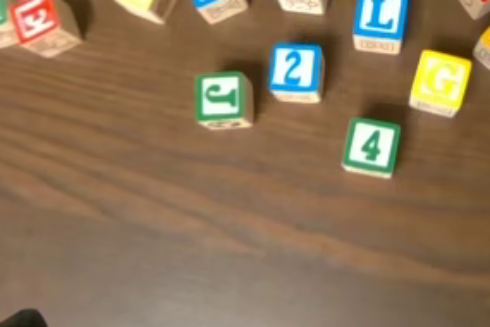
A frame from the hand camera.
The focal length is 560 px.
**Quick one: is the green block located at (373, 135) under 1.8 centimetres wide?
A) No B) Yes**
A

